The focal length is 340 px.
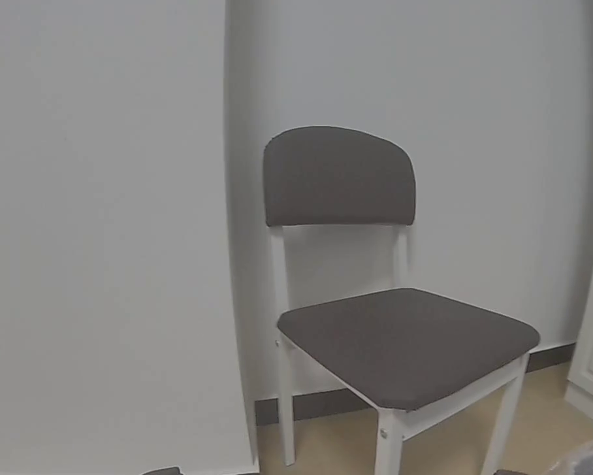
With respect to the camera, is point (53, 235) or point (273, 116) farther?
point (273, 116)

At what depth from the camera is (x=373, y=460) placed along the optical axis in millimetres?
738

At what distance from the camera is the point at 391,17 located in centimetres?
84.4

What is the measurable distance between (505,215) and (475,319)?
57.2cm

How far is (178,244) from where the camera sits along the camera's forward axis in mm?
555

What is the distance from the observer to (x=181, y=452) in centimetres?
59.2

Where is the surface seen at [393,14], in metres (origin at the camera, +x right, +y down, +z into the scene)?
(0.244, -0.623, 0.844)

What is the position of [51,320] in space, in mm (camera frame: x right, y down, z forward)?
(-448, 128, 532)

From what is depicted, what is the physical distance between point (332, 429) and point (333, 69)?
0.989 metres

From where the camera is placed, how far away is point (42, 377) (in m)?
0.536

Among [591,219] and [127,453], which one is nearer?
[127,453]

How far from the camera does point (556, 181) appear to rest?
3.265ft

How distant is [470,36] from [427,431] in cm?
119.1

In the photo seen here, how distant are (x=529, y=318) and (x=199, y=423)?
1.161 metres

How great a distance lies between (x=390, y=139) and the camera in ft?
2.912

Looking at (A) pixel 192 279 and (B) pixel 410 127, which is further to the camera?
(B) pixel 410 127

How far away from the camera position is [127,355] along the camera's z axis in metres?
0.559

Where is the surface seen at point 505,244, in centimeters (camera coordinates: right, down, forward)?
(68.1, 0.0, 99.0)

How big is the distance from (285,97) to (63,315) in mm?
680

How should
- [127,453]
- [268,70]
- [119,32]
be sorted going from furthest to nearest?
[268,70] → [127,453] → [119,32]

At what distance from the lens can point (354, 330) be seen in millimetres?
545

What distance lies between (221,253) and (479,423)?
909 mm

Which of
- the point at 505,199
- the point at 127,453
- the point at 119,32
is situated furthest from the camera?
the point at 505,199
